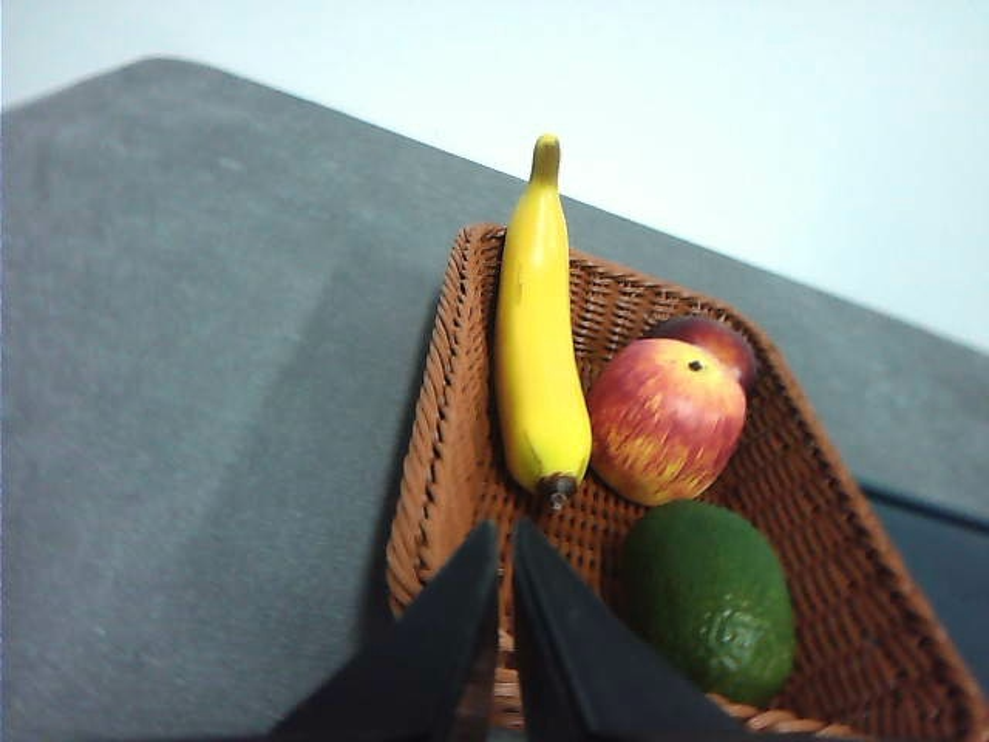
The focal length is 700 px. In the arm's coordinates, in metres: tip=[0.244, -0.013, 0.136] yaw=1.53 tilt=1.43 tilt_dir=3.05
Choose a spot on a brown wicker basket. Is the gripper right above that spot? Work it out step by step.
Brown wicker basket: pixel (450, 387)
Where the gripper would land: below the image
Gap right in the image: about -0.005 m
Gap up in the image: about 0.129 m
Image right, in the arm's axes = (cos(yaw), sin(yaw)) = (cos(1.53), sin(1.53)) = (0.041, 0.999)
Image up, in the arm's axes = (-sin(yaw), cos(yaw)) = (-0.999, 0.041)
Move = gap right * image right + gap up * image up = -0.005 * (0.041, 0.999) + 0.129 * (-0.999, 0.041) = (-0.129, 0.000) m
Target = tip + move = (0.244, -0.013) + (-0.129, 0.000) = (0.115, -0.013) m
Distance to move = sqrt((-0.129)^2 + 0.000^2) = 0.129 m
Lined up (within 0.02 m)? 0.129 >= 0.02, so no
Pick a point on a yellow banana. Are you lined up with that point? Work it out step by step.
Yellow banana: pixel (538, 323)
Where the gripper would land: below the image
Gap right in the image: about 0.033 m
Gap up in the image: about 0.214 m
Image right, in the arm's axes = (cos(yaw), sin(yaw)) = (cos(1.53), sin(1.53)) = (0.041, 0.999)
Image up, in the arm's axes = (-sin(yaw), cos(yaw)) = (-0.999, 0.041)
Move = gap right * image right + gap up * image up = 0.033 * (0.041, 0.999) + 0.214 * (-0.999, 0.041) = (-0.212, 0.042) m
Target = tip + move = (0.244, -0.013) + (-0.212, 0.042) = (0.032, 0.029) m
Distance to move = sqrt((-0.212)^2 + 0.042^2) = 0.216 m
Lined up (within 0.02 m)? 0.216 >= 0.02, so no
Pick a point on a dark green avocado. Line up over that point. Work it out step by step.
Dark green avocado: pixel (711, 600)
Where the gripper would land: below the image
Gap right in the image: about 0.091 m
Gap up in the image: about 0.069 m
Image right, in the arm's axes = (cos(yaw), sin(yaw)) = (cos(1.53), sin(1.53)) = (0.041, 0.999)
Image up, in the arm's axes = (-sin(yaw), cos(yaw)) = (-0.999, 0.041)
Move = gap right * image right + gap up * image up = 0.091 * (0.041, 0.999) + 0.069 * (-0.999, 0.041) = (-0.065, 0.094) m
Target = tip + move = (0.244, -0.013) + (-0.065, 0.094) = (0.179, 0.081) m
Distance to move = sqrt((-0.065)^2 + 0.094^2) = 0.114 m
Already lined up (within 0.02 m)? 0.114 >= 0.02, so no
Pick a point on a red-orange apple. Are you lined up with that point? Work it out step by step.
Red-orange apple: pixel (669, 422)
Where the gripper would land: below the image
Gap right in the image: about 0.091 m
Gap up in the image: about 0.156 m
Image right, in the arm's axes = (cos(yaw), sin(yaw)) = (cos(1.53), sin(1.53)) = (0.041, 0.999)
Image up, in the arm's axes = (-sin(yaw), cos(yaw)) = (-0.999, 0.041)
Move = gap right * image right + gap up * image up = 0.091 * (0.041, 0.999) + 0.156 * (-0.999, 0.041) = (-0.152, 0.097) m
Target = tip + move = (0.244, -0.013) + (-0.152, 0.097) = (0.092, 0.084) m
Distance to move = sqrt((-0.152)^2 + 0.097^2) = 0.180 m
Lined up (within 0.02 m)? 0.180 >= 0.02, so no
